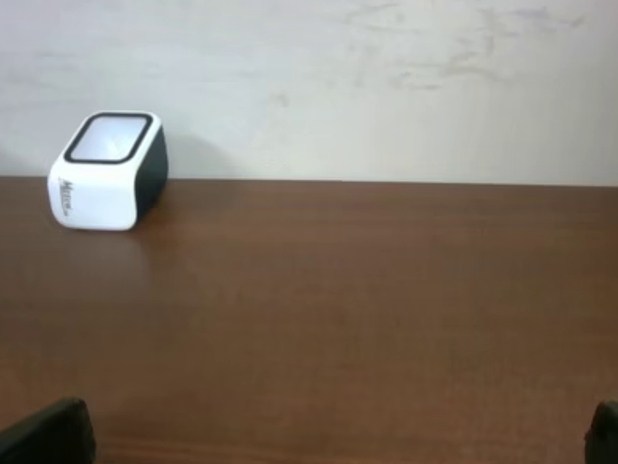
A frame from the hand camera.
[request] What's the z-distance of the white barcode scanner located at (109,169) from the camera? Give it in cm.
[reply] 49.6 cm
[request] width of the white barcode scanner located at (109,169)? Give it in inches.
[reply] 4.8 in
